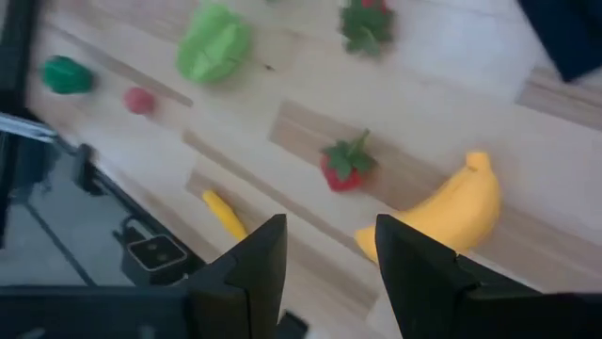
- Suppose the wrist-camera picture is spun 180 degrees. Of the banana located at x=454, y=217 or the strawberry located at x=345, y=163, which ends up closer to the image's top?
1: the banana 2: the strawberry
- 1
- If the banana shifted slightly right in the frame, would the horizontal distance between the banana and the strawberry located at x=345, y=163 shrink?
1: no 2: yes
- 1
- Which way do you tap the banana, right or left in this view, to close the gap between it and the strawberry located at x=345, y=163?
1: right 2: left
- 2
